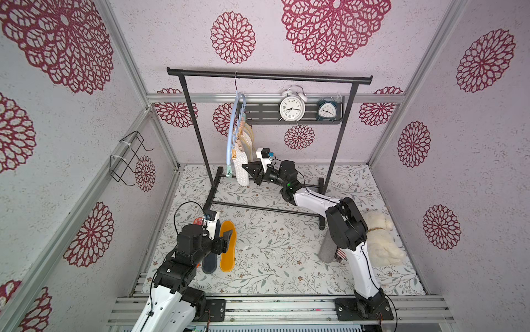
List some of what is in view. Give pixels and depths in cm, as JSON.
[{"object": "small green alarm clock", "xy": [327, 111], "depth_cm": 91.5}, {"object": "white twin-bell alarm clock", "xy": [292, 106], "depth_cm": 89.1}]
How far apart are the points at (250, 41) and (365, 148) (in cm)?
83.7
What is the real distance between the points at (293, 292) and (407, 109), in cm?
96.6
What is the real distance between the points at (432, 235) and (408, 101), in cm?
59.7
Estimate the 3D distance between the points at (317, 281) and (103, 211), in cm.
83.9
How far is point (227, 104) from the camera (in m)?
0.993
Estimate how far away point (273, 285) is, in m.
0.814
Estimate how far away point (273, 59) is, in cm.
83.7
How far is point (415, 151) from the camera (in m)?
0.922
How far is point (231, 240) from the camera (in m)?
0.928
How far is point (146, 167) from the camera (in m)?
0.985
